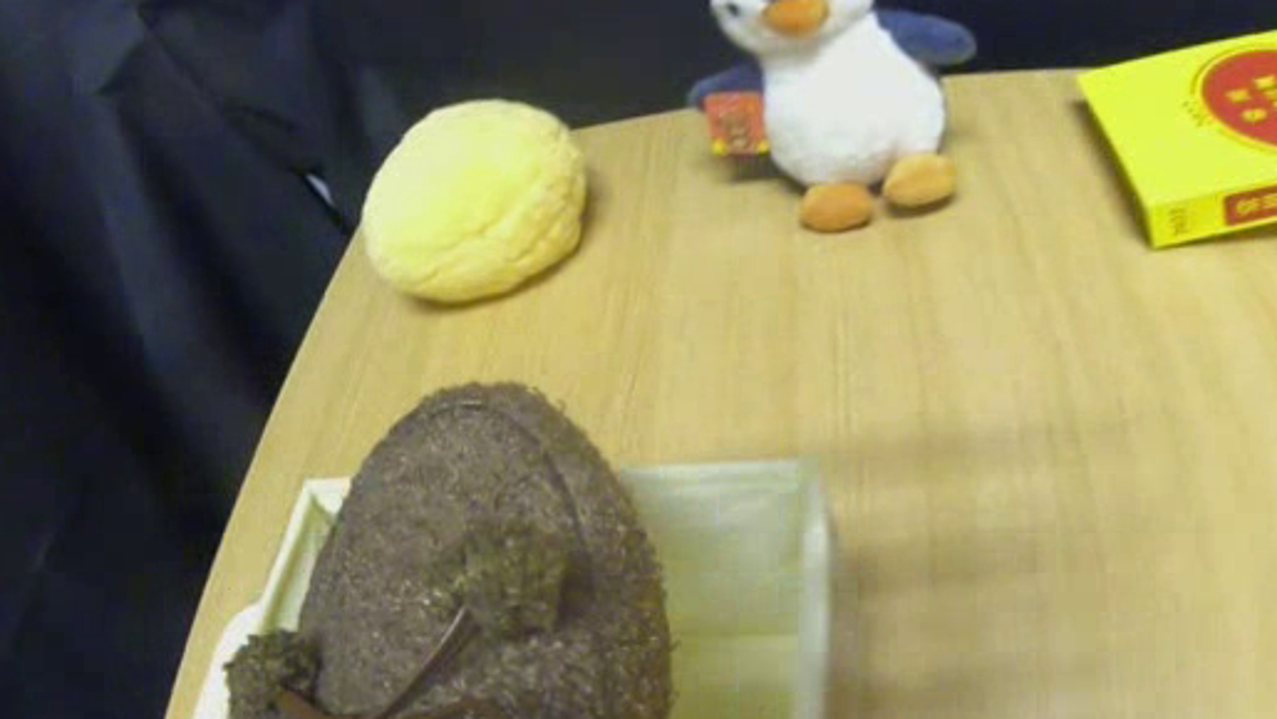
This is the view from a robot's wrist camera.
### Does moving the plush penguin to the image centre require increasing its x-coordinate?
No

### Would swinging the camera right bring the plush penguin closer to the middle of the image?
Yes

